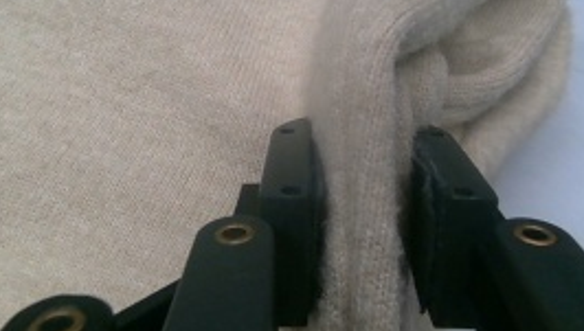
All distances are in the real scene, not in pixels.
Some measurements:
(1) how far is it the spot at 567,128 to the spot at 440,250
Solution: 4.1 in
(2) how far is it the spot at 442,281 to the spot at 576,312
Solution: 0.9 in
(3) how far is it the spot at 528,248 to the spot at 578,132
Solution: 4.1 in
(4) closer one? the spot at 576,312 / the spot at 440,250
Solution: The spot at 576,312
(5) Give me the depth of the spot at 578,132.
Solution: 5.9 in
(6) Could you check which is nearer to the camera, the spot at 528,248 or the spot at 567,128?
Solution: The spot at 528,248
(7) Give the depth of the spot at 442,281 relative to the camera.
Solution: 3.0 in
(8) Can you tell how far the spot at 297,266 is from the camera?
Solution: 3.0 in
